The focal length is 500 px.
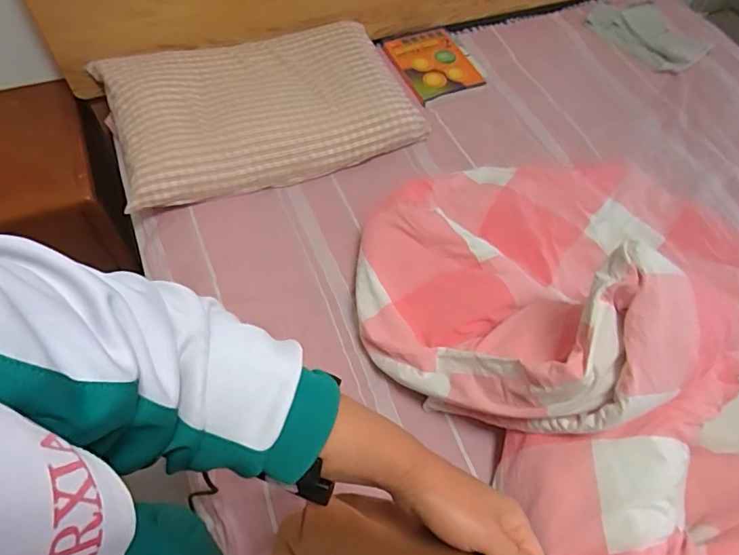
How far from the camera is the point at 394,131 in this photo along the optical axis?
3.843 feet

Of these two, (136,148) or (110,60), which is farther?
(110,60)

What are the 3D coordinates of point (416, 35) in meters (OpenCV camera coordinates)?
(0.132, -0.679, 1.408)

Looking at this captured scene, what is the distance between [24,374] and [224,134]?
0.988 m

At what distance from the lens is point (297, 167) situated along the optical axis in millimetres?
1126

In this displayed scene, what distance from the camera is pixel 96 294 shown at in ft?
0.831

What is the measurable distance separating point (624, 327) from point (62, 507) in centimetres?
61.9

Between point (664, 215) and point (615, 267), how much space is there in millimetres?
583

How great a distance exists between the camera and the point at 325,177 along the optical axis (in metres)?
1.149

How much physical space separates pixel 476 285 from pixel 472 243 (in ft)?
0.277

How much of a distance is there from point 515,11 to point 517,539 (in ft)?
5.302

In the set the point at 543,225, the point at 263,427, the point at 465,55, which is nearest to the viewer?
the point at 263,427

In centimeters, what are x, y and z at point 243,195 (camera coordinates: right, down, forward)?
(-28.1, -18.1, 111.4)

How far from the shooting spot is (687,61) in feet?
4.667

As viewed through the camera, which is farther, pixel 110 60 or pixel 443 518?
pixel 110 60

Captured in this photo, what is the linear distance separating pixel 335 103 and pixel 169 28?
1.433 ft

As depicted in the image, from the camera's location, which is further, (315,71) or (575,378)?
(315,71)

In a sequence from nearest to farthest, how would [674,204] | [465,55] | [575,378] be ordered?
[575,378], [674,204], [465,55]

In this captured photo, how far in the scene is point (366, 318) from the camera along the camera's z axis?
89.5 cm

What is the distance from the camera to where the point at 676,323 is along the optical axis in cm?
61.2

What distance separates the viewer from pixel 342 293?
3.286 ft

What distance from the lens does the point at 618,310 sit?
633 mm

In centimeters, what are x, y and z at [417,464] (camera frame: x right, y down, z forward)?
(3.6, 13.7, 36.9)
